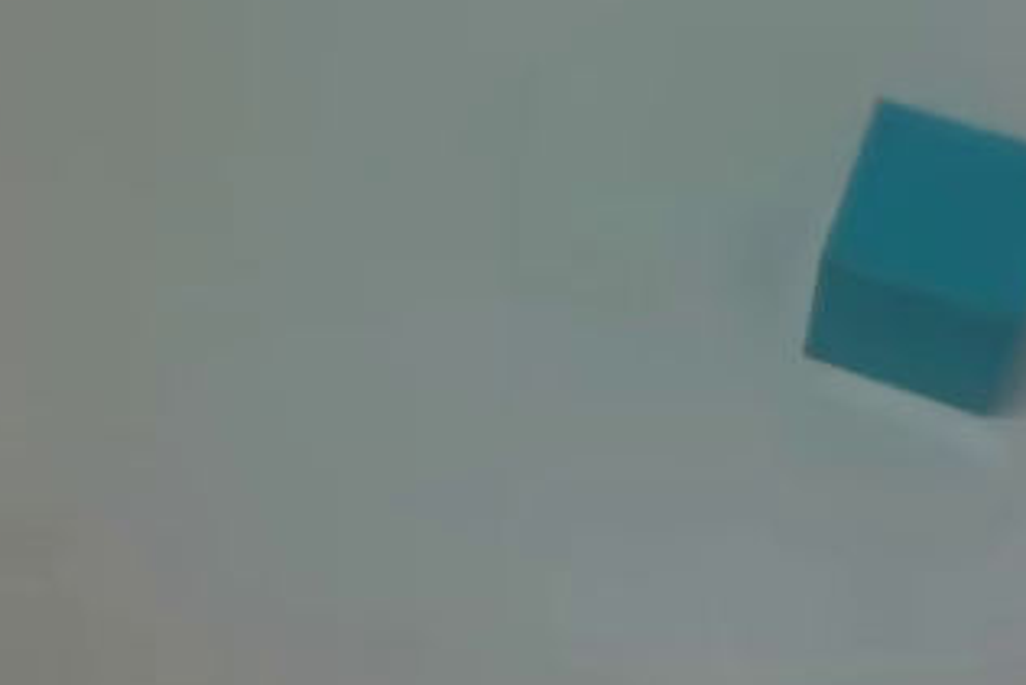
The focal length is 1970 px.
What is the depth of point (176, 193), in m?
0.459
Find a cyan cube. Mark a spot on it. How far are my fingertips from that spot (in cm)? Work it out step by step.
Where the fingertips would meet: at (619, 599), depth: about 12.0 cm
Cyan cube: at (936, 264), depth: about 39.8 cm
Ahead = object depth - fingertip depth = 39.8 - 12.0 = 27.8 cm
Right of the fingertips: about 7.0 cm
Down from the fingertips: about 0.2 cm
Straight-line distance = sqrt(ahead^2 + right^2 + down^2) = sqrt(27.8^2 + 7.0^2 + 0.2^2) = 28.7 cm
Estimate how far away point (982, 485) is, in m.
0.415
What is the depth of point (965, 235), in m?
0.403
